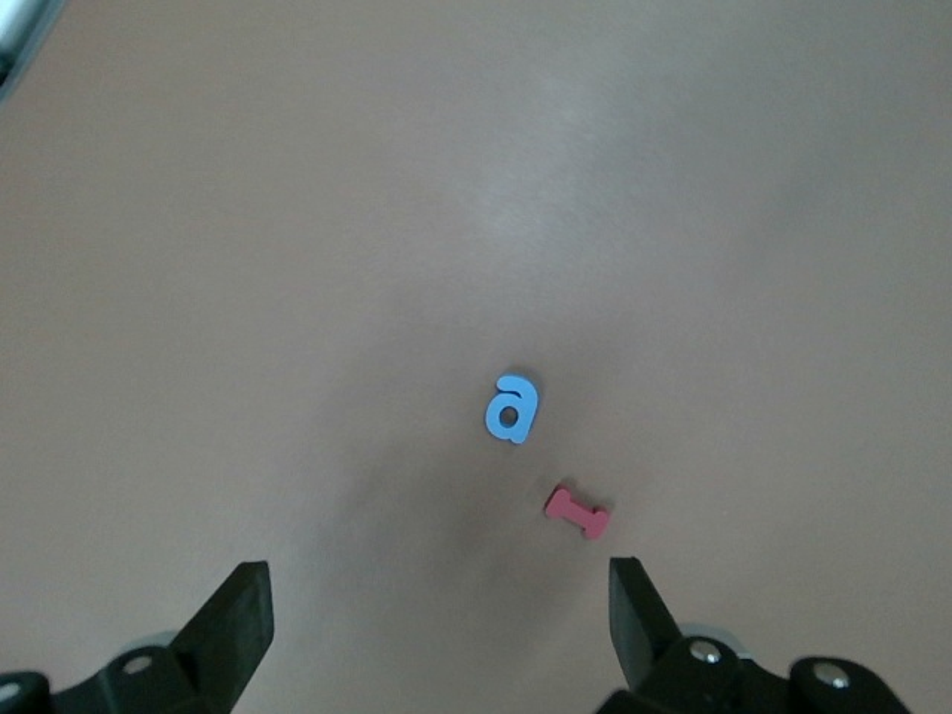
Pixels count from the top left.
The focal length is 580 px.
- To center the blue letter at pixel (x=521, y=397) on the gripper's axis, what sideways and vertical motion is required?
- 34 millimeters right, 24 millimeters up.
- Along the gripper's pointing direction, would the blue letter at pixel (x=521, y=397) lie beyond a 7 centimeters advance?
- Yes.
